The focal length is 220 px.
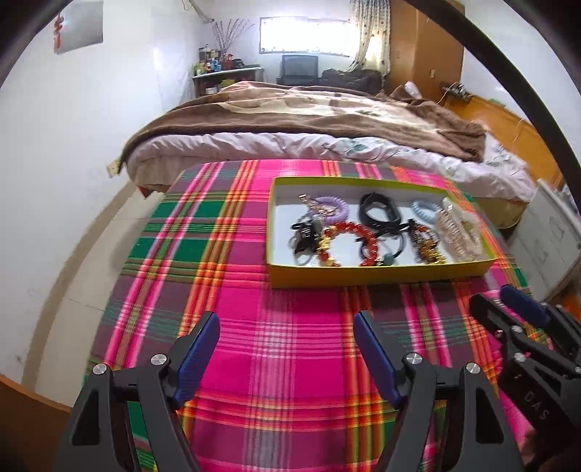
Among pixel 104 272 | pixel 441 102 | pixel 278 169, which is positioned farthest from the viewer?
pixel 441 102

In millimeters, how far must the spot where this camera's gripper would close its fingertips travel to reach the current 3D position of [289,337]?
56

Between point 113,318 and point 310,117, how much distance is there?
0.90 meters

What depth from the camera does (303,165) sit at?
0.38 meters

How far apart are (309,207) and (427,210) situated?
0.639ft

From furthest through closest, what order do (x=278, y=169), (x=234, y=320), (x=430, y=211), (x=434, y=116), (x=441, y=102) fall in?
(x=441, y=102) > (x=434, y=116) > (x=278, y=169) > (x=430, y=211) > (x=234, y=320)

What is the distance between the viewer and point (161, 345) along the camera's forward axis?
163 mm

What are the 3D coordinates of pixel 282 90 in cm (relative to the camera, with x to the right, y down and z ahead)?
(-3.5, -102.3, 111.9)

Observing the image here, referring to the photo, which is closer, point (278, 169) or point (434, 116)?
point (278, 169)

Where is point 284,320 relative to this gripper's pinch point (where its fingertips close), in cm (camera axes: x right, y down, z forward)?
(-0.2, 2.2, 5.6)

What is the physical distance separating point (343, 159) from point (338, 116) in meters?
0.36

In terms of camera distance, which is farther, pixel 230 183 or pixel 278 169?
pixel 278 169

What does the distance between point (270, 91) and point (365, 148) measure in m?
0.86

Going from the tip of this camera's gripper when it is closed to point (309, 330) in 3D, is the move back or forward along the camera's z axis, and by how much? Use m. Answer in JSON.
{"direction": "forward", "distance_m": 0.049}

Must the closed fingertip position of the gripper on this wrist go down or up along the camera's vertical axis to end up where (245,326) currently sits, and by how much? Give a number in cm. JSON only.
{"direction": "down", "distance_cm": 2.7}

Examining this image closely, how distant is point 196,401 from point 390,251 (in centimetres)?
24.3

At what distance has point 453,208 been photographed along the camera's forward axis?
0.787 ft

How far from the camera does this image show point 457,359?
0.487 ft

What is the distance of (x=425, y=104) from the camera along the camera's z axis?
1196 millimetres

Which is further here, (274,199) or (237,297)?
(274,199)

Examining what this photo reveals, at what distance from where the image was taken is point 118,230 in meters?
1.03

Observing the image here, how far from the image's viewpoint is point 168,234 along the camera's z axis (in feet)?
0.84

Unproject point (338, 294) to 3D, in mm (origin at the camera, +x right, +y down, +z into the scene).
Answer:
(47, 38, 203)

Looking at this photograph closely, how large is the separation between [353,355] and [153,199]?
4.736 feet

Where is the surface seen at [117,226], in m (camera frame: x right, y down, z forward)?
(-1.023, -0.167, 1.051)

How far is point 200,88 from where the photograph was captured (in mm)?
1893

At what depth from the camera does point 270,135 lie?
0.62 metres
